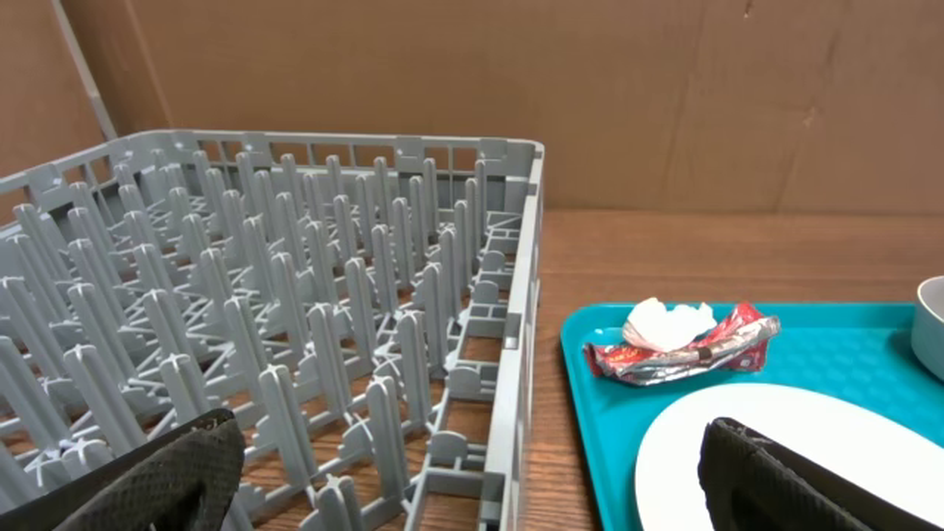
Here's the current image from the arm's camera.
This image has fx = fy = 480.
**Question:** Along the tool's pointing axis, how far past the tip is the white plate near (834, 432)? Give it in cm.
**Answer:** The white plate near (834, 432): 13.9 cm.

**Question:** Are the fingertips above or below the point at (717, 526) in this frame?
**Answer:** In the frame, the fingertips are above the point at (717, 526).

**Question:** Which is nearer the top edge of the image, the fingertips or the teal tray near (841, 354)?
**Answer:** The teal tray near (841, 354) is nearer the top of the image than the fingertips.

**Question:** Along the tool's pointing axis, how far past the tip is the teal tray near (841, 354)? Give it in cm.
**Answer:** The teal tray near (841, 354): 22.8 cm.

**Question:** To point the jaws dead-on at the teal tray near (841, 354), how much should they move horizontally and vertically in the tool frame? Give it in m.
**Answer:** It's 0.284 m right and 0.149 m down.

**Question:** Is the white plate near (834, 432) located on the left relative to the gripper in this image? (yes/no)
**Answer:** no

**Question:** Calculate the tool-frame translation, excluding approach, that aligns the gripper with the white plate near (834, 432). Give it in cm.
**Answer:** Shift 21.4 cm right and 14.0 cm down.

